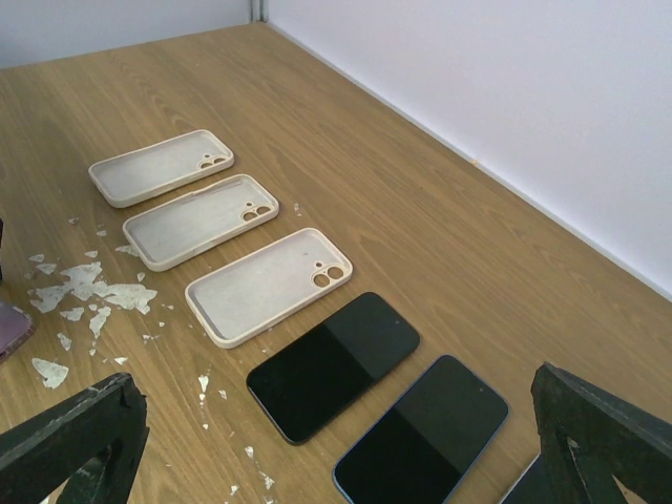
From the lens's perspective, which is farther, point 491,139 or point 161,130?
point 491,139

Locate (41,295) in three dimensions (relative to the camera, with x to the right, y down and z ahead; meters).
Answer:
(-0.261, 0.037, 0.358)

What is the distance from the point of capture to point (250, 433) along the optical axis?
307mm

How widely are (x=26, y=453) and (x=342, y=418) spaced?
11.22 inches

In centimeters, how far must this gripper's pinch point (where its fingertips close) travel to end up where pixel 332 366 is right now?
25.6

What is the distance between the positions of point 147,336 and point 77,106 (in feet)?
1.25

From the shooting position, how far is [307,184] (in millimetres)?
497

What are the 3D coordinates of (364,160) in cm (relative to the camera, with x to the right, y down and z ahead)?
(3.6, -12.3, 54.3)

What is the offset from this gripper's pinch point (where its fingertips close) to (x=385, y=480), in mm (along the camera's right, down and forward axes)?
(34, 130, 197)

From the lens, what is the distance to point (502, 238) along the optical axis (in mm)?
480

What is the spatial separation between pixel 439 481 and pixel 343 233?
253mm

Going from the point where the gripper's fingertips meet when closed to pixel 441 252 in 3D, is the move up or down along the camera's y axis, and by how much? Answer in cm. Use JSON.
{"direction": "up", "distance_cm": 3.4}

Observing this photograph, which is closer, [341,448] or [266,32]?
[341,448]

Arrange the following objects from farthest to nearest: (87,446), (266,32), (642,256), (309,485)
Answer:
(266,32) → (642,256) → (309,485) → (87,446)

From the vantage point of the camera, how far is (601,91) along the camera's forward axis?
1.453 feet

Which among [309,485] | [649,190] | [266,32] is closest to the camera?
[309,485]

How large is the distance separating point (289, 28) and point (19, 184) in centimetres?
56.5

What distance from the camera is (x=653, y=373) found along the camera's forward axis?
0.39 metres

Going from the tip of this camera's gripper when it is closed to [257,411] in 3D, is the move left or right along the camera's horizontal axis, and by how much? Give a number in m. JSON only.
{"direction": "left", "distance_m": 0.063}

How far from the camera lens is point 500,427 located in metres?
0.33

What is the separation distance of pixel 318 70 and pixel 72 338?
54.9 cm

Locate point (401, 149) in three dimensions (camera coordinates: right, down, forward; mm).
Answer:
(89, -144, 570)

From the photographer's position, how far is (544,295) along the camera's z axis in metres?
0.43

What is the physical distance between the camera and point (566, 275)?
454 mm

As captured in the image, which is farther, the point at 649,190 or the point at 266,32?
the point at 266,32

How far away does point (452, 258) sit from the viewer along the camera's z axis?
1.471 ft

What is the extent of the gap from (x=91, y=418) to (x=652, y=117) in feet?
1.75
